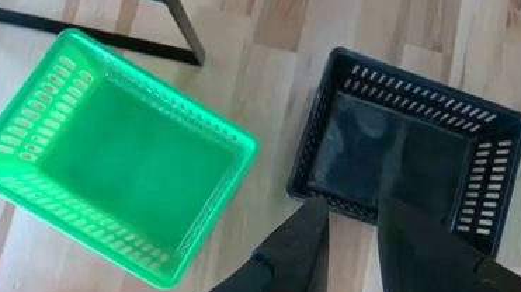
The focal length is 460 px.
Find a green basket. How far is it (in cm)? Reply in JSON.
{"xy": [114, 159], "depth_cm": 34.6}
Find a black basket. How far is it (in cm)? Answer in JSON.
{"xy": [407, 159], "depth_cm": 37.7}
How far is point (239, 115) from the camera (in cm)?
36.5
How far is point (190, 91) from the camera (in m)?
0.362
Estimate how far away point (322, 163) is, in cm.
36.8
